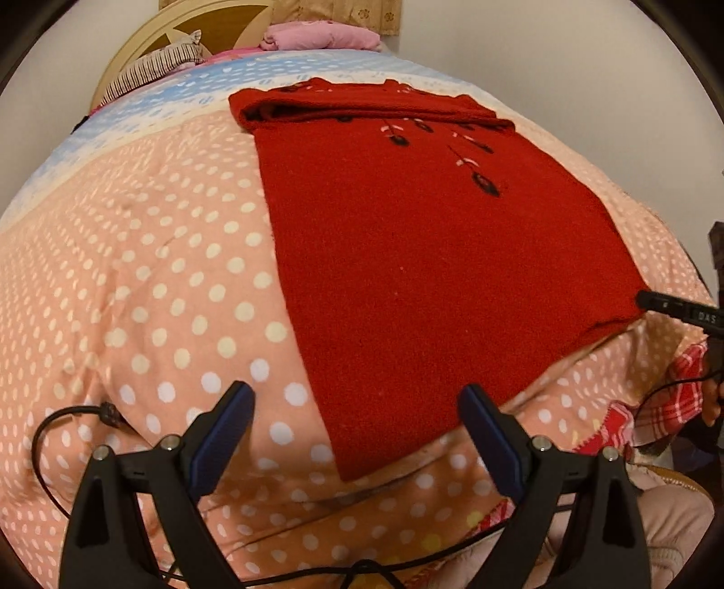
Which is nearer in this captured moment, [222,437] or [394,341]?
[222,437]

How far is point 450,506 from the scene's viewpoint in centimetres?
11.7

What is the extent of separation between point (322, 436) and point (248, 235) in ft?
0.38

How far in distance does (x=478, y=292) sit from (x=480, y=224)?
2.26 inches

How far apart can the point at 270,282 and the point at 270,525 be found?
142mm

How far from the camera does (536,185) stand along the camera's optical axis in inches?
8.35

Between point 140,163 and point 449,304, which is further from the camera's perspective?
point 140,163

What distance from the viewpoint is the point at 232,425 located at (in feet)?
0.28

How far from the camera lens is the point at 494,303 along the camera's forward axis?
13.6 centimetres

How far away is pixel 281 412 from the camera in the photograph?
0.351 ft

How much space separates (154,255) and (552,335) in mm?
244

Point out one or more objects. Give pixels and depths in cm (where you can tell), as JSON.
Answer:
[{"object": "headboard", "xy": [135, 43]}, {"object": "pink pillow", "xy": [321, 38]}, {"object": "striped pillow", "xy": [153, 68]}, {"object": "black cable", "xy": [49, 421]}, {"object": "polka-dot bed", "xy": [158, 281], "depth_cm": 13.0}, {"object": "red sweater", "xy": [430, 253], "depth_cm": 14.8}]

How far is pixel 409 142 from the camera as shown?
0.715 feet

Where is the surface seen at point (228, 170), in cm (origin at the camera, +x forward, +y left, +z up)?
(18.0, 9.8, 10.8)

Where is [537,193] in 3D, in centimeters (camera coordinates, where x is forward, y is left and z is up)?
(20.4, -17.4, 11.0)

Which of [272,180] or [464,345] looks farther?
[272,180]

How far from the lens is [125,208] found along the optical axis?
166mm

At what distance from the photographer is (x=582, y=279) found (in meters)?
0.16
